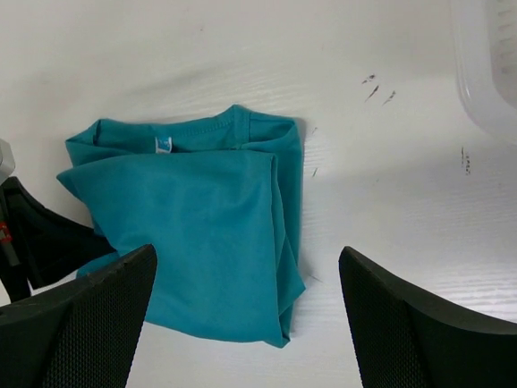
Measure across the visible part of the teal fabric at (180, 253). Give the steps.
Physical size: about 20.0 cm
Edges: (179, 123), (182, 331)
Apparent size = sqrt((182 - 179)^2 + (331 - 123)^2) = 208 px
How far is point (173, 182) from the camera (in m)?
0.310
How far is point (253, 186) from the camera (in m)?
0.284
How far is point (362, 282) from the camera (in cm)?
11.5
